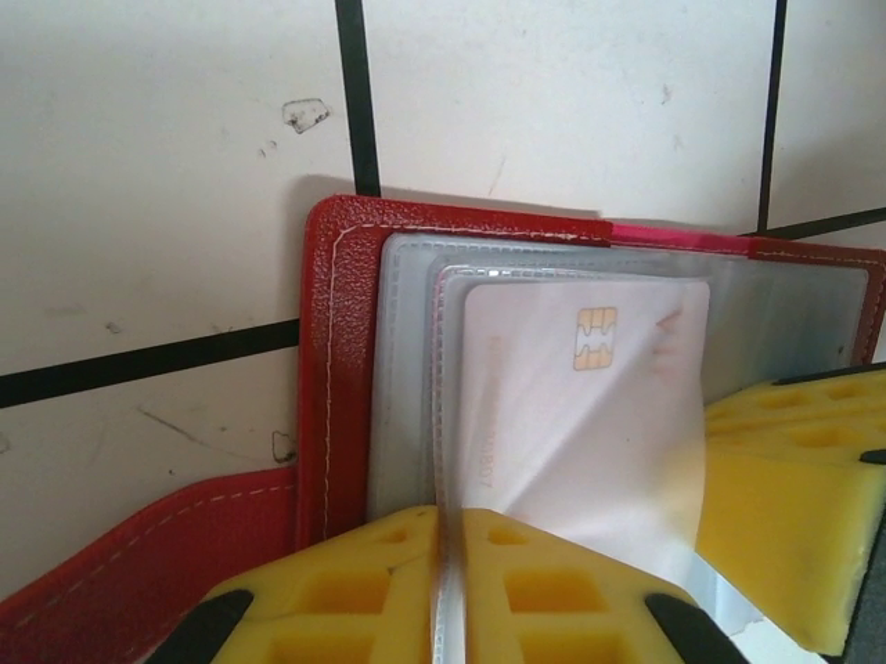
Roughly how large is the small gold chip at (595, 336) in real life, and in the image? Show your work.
Physical span ≈ 1.1 cm
Edges: (593, 368), (597, 307)
Apparent span = √((597 - 593)² + (368 - 307)²) = 61 px
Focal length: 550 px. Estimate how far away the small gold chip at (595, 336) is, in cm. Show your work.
Depth = focal length × physical span / apparent span = 550 × 1.1 / 61 = 9.9 cm
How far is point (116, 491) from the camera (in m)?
0.07
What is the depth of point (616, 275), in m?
0.10
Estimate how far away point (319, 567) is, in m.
0.07
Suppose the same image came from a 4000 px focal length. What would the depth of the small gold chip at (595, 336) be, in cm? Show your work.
Depth = focal length × physical span / apparent span = 4000 × 1.1 / 61 = 72.1 cm
